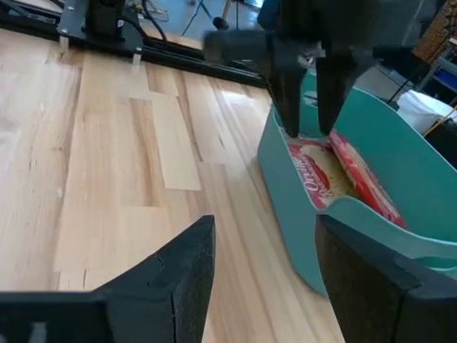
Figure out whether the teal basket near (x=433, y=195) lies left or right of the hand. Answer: To line up with the teal basket near (x=433, y=195), the gripper must shift right.
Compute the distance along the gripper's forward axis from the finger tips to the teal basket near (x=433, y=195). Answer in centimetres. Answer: The along-axis distance from the fingertips to the teal basket near (x=433, y=195) works out to 22.6 centimeters.
